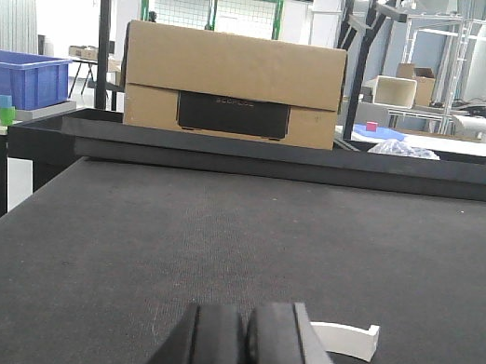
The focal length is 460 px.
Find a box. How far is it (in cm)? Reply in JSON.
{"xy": [198, 81], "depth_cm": 96.6}
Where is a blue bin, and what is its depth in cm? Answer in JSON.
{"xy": [35, 79], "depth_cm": 156.8}
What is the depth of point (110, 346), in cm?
37.9
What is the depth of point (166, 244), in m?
0.597
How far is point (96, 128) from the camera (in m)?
0.951
